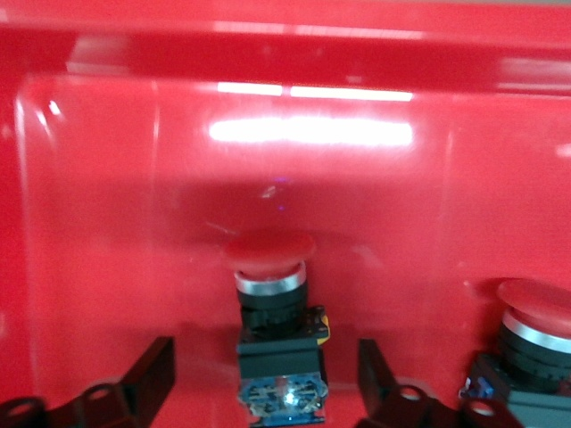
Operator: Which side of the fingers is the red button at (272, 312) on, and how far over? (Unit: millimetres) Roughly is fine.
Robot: 4 millimeters to the right
